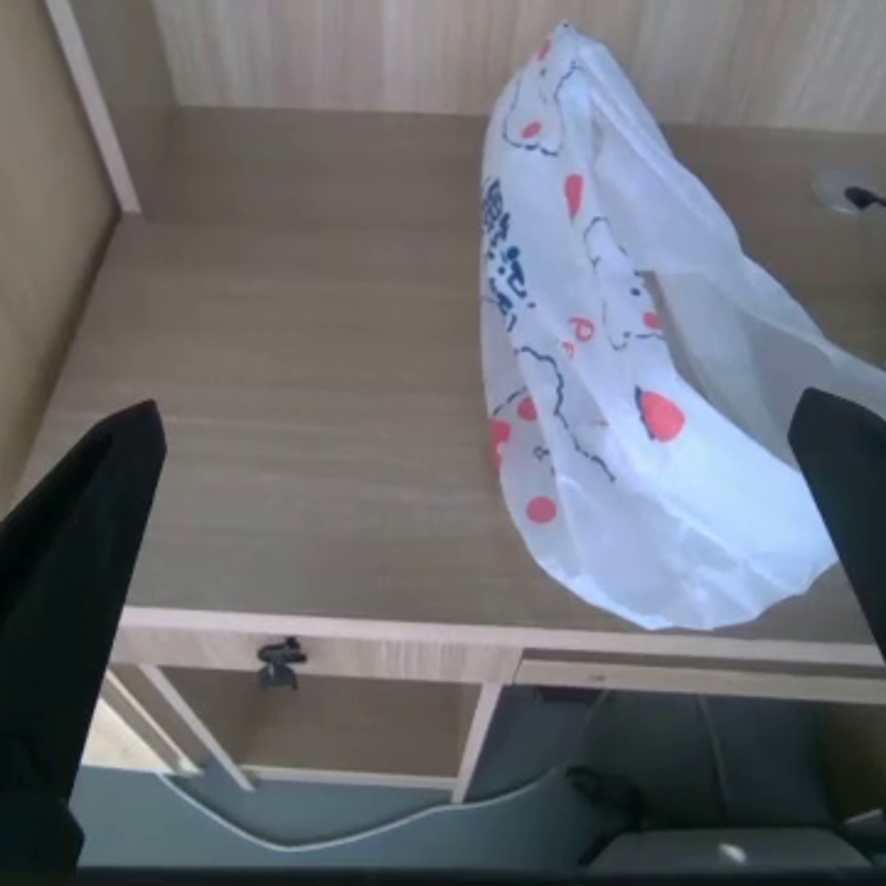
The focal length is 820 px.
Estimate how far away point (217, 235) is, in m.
0.628
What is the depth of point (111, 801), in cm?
106.0
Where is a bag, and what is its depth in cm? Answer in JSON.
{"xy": [641, 385], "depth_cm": 40.2}
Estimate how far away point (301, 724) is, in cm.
100.6
